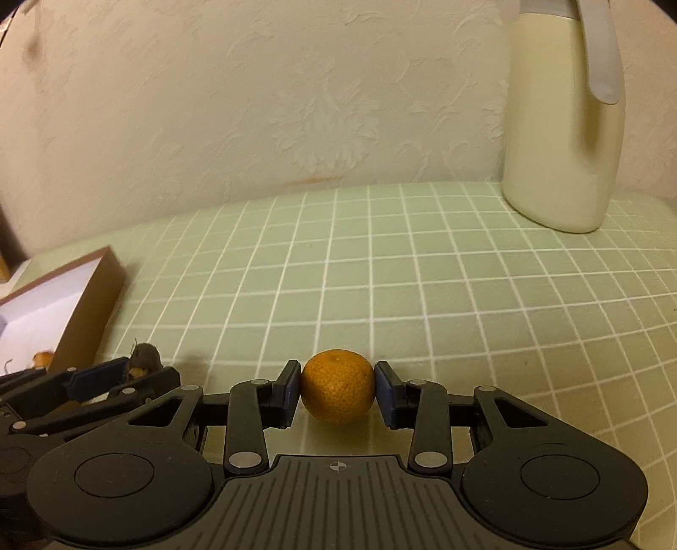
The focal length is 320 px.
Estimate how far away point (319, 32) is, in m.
0.263
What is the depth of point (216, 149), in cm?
36.7
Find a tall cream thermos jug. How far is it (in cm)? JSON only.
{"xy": [565, 113], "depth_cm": 18.7}
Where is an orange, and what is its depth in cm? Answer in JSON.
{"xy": [337, 379], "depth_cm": 12.6}
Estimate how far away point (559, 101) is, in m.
0.185
